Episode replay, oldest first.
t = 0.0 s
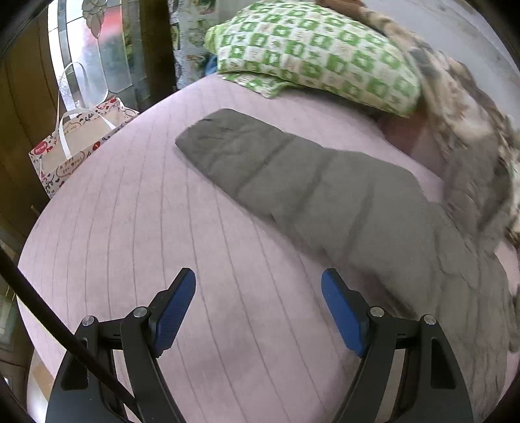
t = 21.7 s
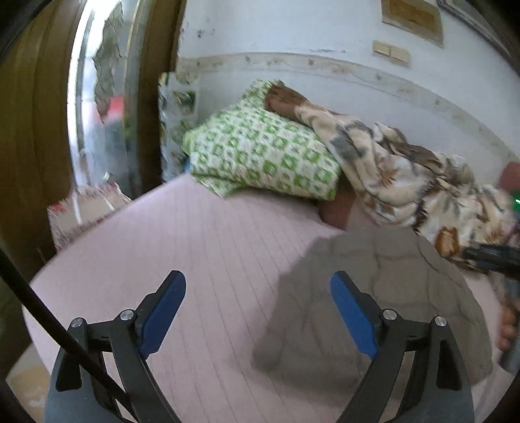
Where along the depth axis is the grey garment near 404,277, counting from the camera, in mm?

It's about 257 mm away.

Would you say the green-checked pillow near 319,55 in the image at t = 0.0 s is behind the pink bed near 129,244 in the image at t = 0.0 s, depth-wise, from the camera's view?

Yes

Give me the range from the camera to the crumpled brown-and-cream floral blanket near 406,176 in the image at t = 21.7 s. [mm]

I'd estimate 517 mm.

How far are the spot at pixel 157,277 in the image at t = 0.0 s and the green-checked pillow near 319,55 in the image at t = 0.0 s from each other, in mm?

It comes to 470 mm.

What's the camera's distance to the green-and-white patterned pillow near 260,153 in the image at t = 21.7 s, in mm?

I'd estimate 549 mm.

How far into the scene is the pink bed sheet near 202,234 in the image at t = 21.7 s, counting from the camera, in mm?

About 466 mm from the camera.

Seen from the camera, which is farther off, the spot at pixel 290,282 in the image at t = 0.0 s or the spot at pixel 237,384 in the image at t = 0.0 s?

That would be the spot at pixel 290,282 in the image at t = 0.0 s.

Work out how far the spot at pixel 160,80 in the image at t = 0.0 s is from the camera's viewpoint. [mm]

Roughly 618 mm from the viewpoint.

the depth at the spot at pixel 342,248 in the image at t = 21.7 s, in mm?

It's 337 mm away.

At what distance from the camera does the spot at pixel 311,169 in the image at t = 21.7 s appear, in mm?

The depth is 502 mm.

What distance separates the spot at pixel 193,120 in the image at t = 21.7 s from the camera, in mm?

Depth: 843 mm.

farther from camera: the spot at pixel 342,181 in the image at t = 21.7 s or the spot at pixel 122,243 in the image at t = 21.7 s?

I'd go with the spot at pixel 342,181 in the image at t = 21.7 s.

